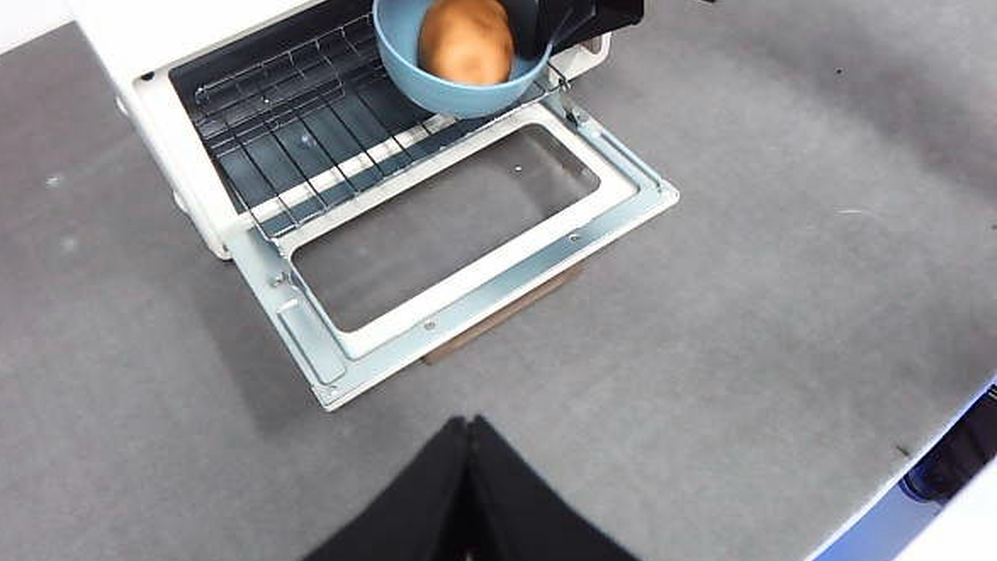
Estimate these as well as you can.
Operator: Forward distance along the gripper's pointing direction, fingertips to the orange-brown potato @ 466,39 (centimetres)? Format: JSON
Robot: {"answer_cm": 43.2}
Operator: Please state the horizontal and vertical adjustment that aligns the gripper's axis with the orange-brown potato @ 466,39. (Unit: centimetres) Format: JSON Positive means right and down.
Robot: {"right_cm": -0.1, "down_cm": -4.5}
